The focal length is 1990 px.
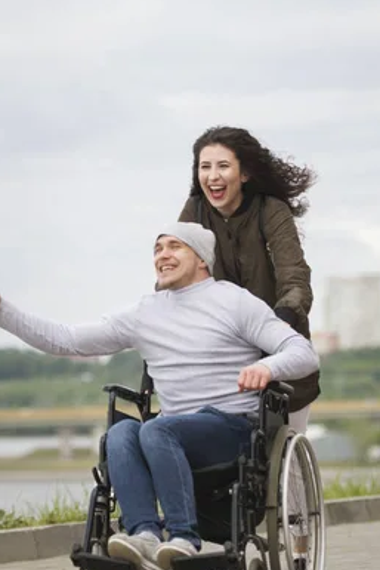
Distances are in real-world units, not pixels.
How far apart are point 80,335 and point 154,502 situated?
789 mm

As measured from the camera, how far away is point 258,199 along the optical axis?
8.36 metres

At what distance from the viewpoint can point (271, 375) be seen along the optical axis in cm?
722

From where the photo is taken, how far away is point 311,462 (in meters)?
7.67

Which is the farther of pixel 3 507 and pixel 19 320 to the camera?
pixel 3 507

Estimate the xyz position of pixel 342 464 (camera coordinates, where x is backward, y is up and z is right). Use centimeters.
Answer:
(-1885, -170, 144)

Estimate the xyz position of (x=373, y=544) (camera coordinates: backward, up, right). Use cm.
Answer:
(-1115, -145, 103)

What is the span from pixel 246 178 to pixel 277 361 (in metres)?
1.29

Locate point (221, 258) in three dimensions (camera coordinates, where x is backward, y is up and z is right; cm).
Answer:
(-823, 11, 13)

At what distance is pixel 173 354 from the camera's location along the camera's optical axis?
24.5ft

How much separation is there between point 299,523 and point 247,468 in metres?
0.60

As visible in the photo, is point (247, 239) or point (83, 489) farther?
point (83, 489)

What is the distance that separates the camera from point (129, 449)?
281 inches

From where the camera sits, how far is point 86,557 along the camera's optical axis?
6.92 meters

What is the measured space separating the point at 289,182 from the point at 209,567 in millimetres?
2091

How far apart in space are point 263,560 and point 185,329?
0.91m

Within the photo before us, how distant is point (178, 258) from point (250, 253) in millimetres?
733

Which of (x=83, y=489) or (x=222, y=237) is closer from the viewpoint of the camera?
(x=222, y=237)

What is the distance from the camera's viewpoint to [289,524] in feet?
23.8

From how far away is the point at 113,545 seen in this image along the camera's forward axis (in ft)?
22.6

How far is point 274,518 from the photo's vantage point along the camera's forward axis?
713cm
